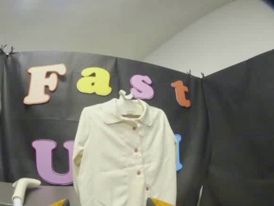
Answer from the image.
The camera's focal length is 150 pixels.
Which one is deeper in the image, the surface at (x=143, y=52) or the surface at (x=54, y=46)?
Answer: surface at (x=143, y=52)
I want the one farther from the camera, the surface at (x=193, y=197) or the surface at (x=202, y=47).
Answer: surface at (x=202, y=47)
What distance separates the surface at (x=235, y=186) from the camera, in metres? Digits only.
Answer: 0.83
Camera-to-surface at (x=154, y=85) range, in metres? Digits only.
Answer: 1.20
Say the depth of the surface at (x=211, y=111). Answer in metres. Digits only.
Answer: 1.32
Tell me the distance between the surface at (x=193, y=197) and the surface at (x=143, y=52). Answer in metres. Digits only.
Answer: 2.72
